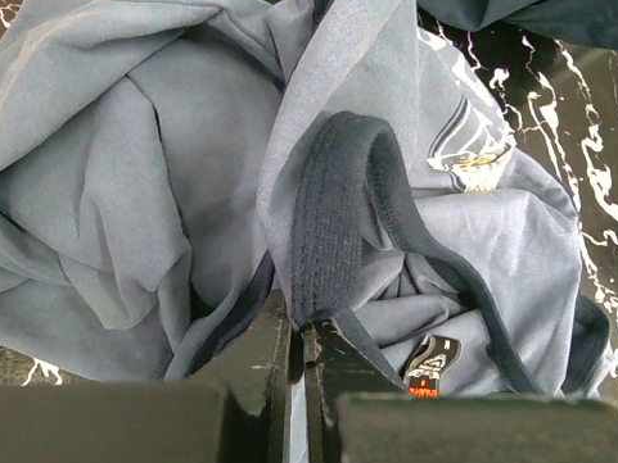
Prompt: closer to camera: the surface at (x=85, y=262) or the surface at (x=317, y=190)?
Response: The surface at (x=317, y=190)

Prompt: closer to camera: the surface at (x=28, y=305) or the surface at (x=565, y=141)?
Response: The surface at (x=28, y=305)

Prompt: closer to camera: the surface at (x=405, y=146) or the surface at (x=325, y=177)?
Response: The surface at (x=325, y=177)

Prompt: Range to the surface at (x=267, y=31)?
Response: 6.6 inches

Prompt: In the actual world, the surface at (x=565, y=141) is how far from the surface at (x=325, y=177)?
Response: 12.2 inches

